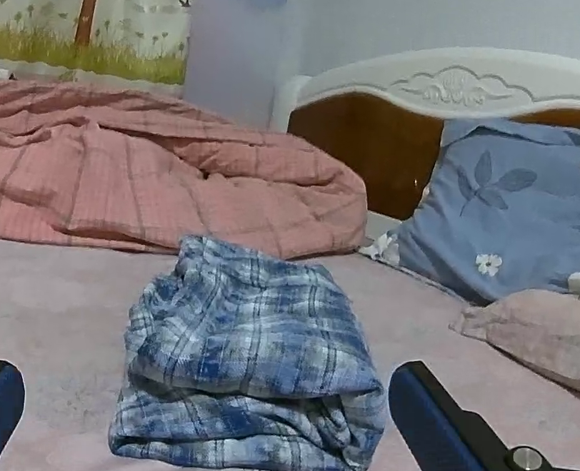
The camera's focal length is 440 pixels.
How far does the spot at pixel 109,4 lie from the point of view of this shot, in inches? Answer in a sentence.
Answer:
Along the camera's viewing axis, the spot at pixel 109,4 is 42.9 in out.
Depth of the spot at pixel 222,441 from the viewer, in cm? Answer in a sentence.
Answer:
Relative to the camera, the spot at pixel 222,441 sits at a depth of 22.8 cm.
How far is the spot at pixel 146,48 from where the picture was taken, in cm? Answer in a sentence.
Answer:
The camera sees the spot at pixel 146,48 at a depth of 116.9 cm.
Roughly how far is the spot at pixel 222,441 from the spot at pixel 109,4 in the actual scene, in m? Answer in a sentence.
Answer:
The 3D distance between the spot at pixel 222,441 and the spot at pixel 109,4 comes to 1.275 m.
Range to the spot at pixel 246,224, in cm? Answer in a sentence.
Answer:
The spot at pixel 246,224 sits 73.9 cm from the camera.
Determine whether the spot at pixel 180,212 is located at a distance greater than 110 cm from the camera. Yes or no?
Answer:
No.
